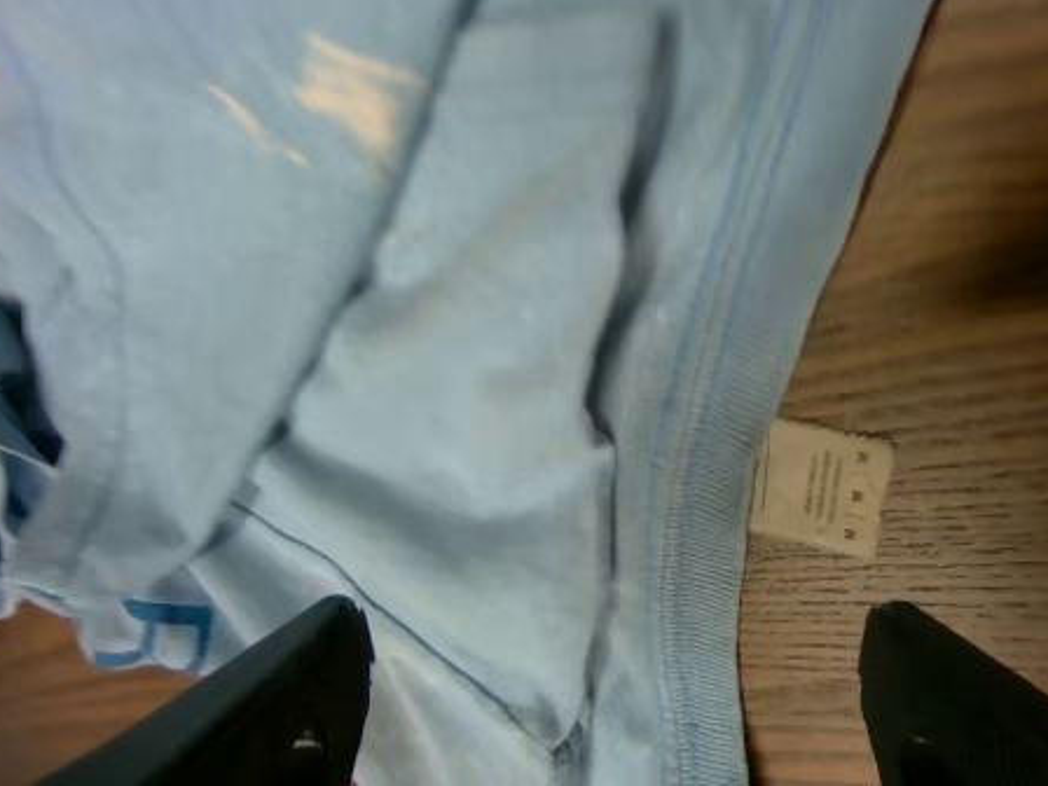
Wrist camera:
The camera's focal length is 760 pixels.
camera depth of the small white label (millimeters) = 148
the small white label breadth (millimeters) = 25
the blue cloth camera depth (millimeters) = 159
